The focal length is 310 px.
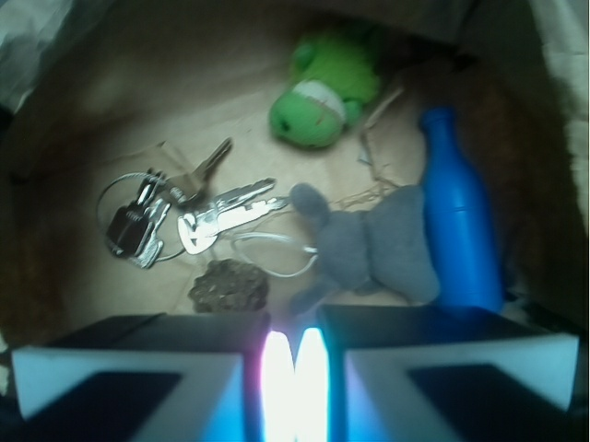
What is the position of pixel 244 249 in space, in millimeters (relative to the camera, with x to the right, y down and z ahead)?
(-20, 13, 172)

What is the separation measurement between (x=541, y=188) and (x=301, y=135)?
131 millimetres

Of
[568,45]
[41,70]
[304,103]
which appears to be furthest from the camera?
[304,103]

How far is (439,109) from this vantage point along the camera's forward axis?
0.541 feet

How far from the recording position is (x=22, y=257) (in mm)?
142

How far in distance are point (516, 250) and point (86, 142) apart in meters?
0.247

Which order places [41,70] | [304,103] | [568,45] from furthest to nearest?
1. [304,103]
2. [41,70]
3. [568,45]

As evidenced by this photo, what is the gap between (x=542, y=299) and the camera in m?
0.147

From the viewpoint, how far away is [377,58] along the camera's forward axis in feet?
0.514

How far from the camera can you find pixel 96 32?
109 millimetres

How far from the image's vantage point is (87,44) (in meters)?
0.110

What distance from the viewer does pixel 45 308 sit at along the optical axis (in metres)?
0.156

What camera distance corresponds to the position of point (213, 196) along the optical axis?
6.73 inches

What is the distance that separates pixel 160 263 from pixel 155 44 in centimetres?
11.4

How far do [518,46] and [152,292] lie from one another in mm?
196

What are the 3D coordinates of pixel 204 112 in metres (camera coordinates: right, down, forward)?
(-0.043, -0.064, 0.170)

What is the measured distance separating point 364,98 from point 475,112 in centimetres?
6.8

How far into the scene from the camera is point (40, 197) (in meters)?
0.162

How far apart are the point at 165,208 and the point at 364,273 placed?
4.40 inches

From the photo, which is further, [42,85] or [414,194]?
[414,194]

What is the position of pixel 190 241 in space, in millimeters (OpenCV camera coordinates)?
(-50, 9, 170)

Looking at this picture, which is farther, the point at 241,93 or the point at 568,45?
the point at 241,93
